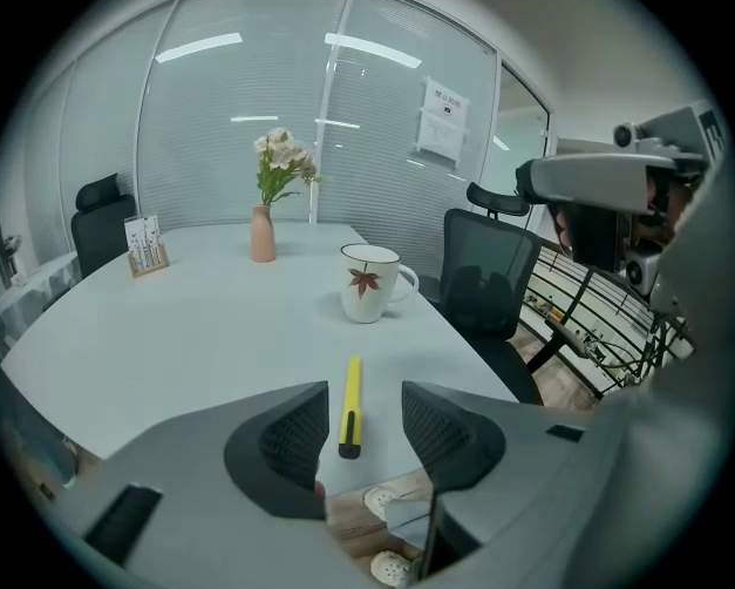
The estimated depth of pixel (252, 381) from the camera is 14.4cm.
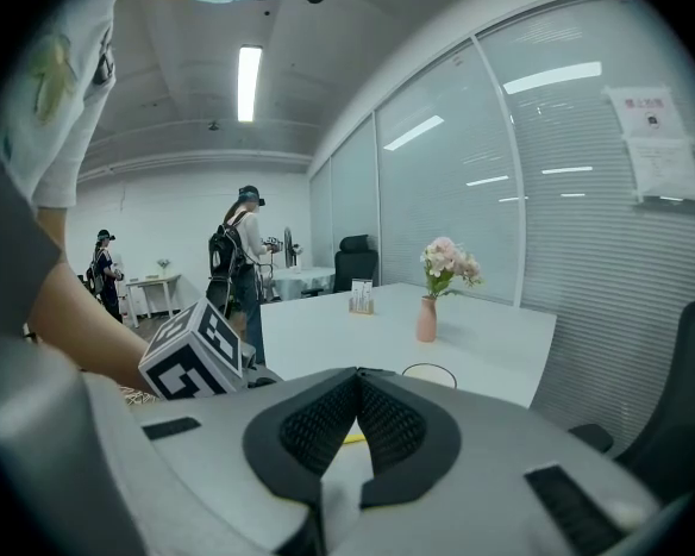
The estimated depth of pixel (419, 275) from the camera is 122.4cm.
